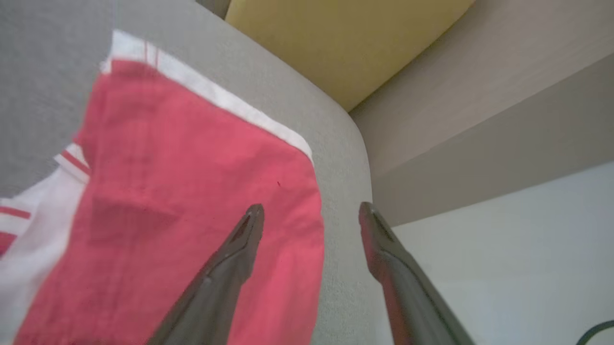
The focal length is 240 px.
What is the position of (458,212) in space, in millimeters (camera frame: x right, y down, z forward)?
(344, 47, 534)

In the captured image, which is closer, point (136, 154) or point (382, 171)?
point (136, 154)

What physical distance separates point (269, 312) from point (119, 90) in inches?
8.10

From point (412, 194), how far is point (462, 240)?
152 millimetres

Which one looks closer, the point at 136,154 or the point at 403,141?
the point at 136,154

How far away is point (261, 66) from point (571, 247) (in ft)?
1.835

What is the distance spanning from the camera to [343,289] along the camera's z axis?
26.6 cm

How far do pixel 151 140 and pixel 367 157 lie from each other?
34.1 centimetres

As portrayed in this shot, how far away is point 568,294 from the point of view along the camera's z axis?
347mm

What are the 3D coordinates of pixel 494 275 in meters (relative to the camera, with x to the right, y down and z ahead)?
(0.354, 0.159, 0.437)

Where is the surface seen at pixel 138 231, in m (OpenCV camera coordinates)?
(-0.109, 0.025, 0.150)

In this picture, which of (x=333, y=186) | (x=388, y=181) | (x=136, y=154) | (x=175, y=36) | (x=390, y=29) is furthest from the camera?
(x=388, y=181)

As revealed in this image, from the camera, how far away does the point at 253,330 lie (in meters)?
0.170

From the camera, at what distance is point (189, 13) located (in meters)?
0.266

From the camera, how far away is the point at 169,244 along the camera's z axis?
16.0 centimetres

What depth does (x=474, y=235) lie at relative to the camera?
1.604 feet

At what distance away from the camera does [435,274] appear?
1.707 ft

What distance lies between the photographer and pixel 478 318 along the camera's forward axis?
43.2cm

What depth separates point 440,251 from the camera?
53.4 cm

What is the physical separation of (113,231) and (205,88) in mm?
159

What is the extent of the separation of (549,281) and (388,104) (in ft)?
1.349

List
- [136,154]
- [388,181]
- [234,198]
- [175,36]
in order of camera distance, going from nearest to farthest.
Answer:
[136,154] → [234,198] → [175,36] → [388,181]

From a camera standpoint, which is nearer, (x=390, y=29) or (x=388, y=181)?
(x=390, y=29)
